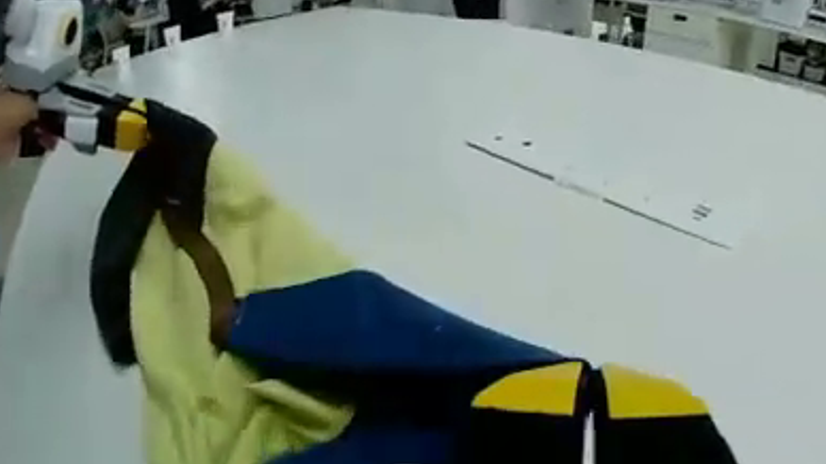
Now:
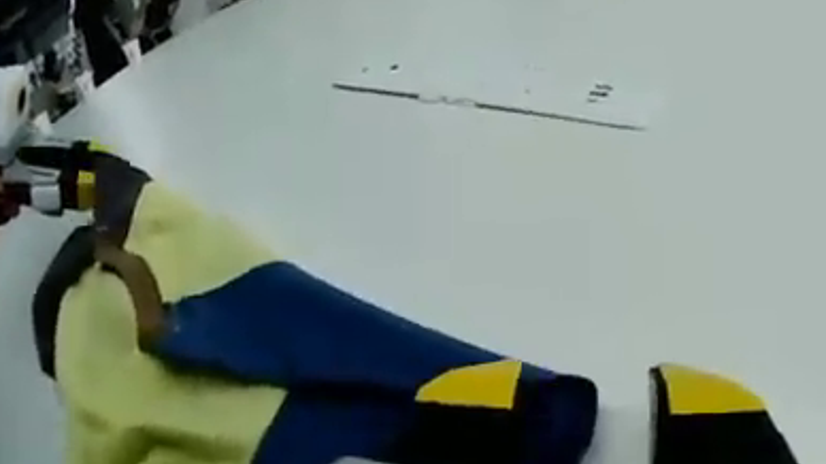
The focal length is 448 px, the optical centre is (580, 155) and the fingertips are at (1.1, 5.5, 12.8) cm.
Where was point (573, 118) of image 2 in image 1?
[676, 227]
